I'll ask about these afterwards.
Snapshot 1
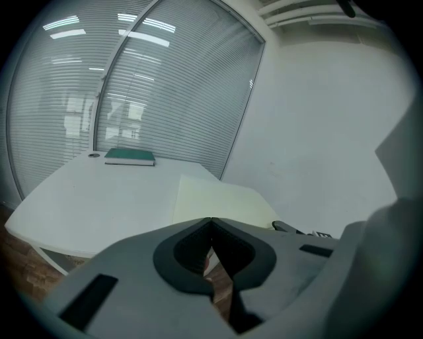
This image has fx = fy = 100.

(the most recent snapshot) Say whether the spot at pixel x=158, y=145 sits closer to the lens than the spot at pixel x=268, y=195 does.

yes

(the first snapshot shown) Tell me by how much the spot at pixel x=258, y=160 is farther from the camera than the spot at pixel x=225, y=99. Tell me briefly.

It's 175 millimeters deeper.

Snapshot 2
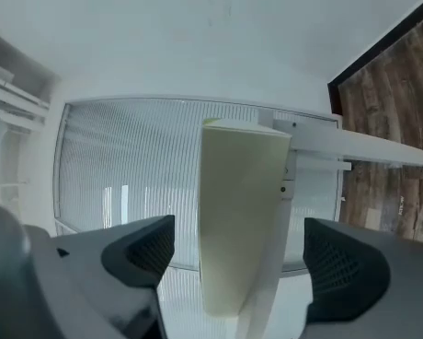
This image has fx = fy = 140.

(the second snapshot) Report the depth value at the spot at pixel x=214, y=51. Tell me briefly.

Depth: 591 millimeters.

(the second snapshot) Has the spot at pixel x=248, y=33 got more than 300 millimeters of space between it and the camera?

yes

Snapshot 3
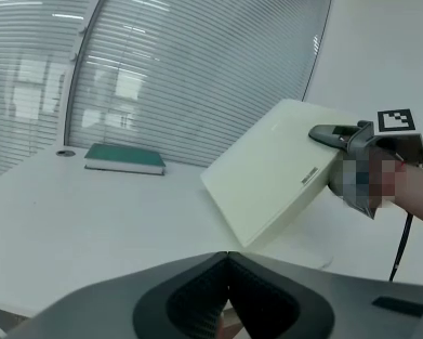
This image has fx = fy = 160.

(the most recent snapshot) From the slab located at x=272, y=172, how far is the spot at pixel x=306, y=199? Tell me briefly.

83 millimeters

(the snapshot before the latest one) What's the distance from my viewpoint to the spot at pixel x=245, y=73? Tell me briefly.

About 727 millimeters from the camera.

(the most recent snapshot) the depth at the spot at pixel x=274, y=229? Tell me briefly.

266 millimeters or so.

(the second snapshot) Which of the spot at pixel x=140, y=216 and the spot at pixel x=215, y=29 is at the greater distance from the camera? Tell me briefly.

Farther: the spot at pixel x=140, y=216

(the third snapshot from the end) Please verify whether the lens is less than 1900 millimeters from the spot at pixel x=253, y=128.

yes

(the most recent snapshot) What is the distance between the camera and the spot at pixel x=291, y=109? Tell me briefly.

I'd say 367 millimeters.

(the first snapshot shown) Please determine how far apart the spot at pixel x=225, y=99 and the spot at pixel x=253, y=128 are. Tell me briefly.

It comes to 373 millimeters.

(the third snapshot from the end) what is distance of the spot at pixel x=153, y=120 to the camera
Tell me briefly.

It's 550 millimeters away.

